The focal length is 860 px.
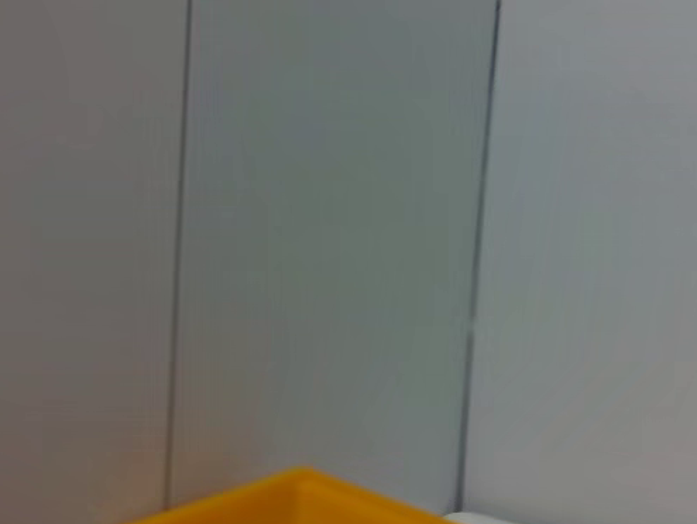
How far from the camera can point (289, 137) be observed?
48.1cm

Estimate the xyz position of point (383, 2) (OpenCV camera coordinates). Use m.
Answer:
(0.022, -0.168, 0.558)

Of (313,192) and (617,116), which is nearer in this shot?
(313,192)

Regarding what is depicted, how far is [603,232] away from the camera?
28.06 inches

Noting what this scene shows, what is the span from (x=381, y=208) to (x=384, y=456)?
185mm

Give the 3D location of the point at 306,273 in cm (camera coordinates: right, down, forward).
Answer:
(-2.5, 0.7, 51.1)

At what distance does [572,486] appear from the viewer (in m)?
0.74

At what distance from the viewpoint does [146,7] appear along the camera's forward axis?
14.66 inches

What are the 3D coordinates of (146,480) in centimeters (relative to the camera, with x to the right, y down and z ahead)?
(-9.6, 10.3, 40.4)

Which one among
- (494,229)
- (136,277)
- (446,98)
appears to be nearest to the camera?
(136,277)

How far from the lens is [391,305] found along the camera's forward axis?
24.36 inches

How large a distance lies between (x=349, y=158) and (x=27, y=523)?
29.0 cm

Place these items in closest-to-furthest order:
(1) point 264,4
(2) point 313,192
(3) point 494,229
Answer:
(1) point 264,4
(2) point 313,192
(3) point 494,229

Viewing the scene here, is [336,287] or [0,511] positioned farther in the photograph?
[336,287]

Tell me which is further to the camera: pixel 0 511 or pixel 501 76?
pixel 501 76

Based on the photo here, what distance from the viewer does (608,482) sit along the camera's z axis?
0.73 meters

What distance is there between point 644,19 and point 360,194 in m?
0.30

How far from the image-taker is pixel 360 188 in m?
0.56

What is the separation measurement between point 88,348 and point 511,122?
47.5 cm

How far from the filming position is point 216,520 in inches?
16.69

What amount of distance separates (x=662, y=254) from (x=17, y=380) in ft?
1.72

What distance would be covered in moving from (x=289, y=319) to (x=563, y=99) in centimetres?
34.6

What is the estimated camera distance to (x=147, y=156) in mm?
382
